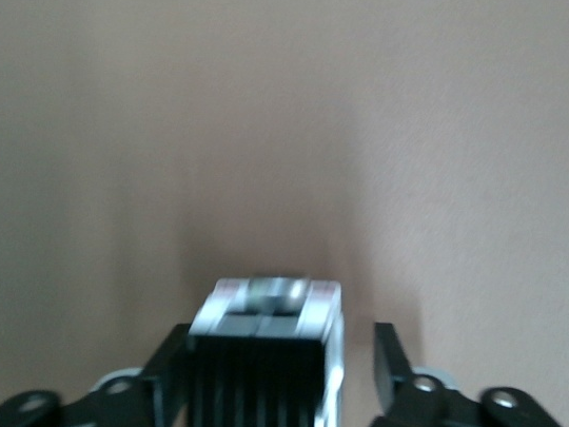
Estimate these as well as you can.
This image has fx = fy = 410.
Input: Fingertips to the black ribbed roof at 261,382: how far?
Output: Estimated at 42 mm.
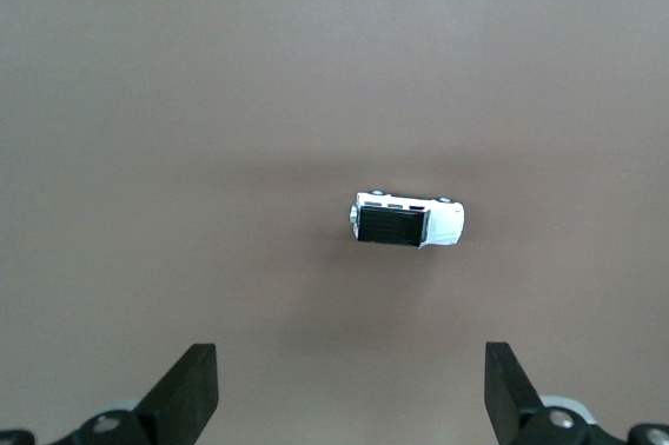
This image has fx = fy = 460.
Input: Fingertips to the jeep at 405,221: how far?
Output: Estimated at 338 mm.
